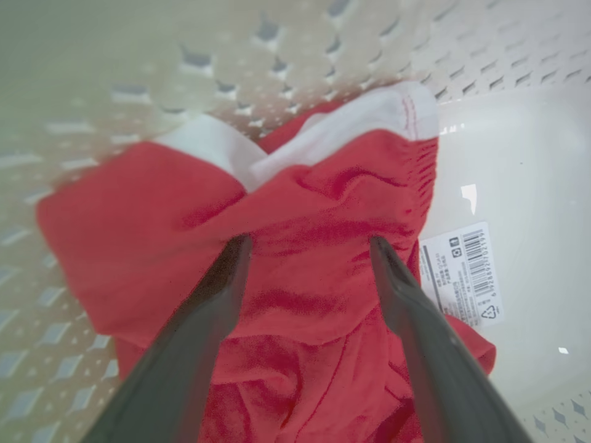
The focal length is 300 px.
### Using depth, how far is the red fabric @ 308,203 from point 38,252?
I get 10.1 cm.

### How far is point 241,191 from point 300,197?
Somewhere around 2.4 cm.

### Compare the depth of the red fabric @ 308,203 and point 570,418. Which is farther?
Point 570,418 is the more distant one.

